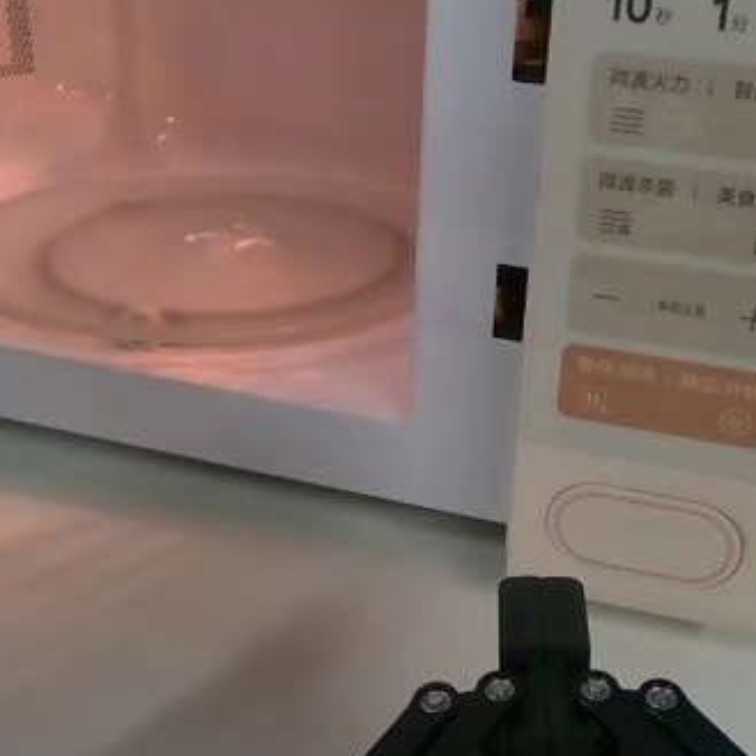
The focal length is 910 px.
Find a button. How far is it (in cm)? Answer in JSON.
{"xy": [637, 534], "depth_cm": 26.3}
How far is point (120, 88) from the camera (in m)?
0.559
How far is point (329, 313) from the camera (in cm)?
37.6
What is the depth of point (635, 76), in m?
0.219
